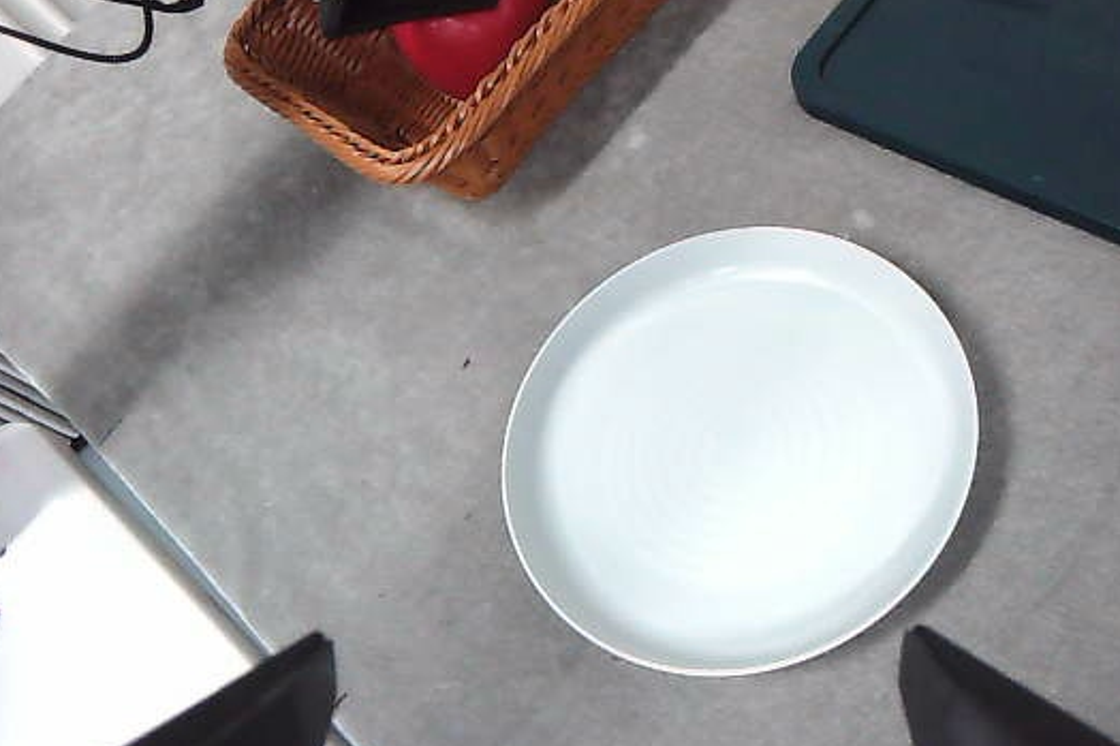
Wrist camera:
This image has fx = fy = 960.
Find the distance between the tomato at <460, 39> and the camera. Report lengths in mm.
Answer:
467mm.
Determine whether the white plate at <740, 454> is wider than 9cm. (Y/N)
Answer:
Y.
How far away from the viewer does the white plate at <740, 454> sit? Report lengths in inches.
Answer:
15.0in.
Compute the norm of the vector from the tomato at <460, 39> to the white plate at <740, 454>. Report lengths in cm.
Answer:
25.0cm.
